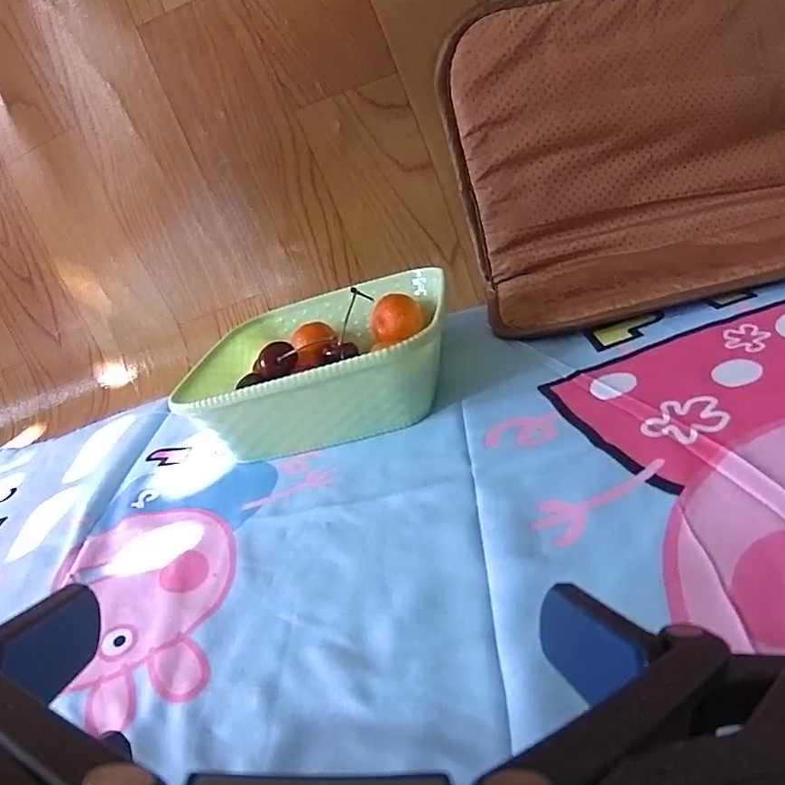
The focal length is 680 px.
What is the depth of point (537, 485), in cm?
29.0
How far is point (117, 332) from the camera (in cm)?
63.1
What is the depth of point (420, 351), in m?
0.360
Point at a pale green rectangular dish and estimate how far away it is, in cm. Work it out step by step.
Location: (334, 410)
Opposite edges: (170, 411), (441, 339)
Apparent size = sqrt((441 - 170)^2 + (411 - 339)^2) = 280 px
Real size: about 16.4 cm
Depth = focal length * real size / apparent size = 680 * 16.4 / 280 = 39.8 cm
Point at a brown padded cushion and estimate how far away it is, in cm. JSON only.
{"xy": [659, 148], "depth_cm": 46.7}
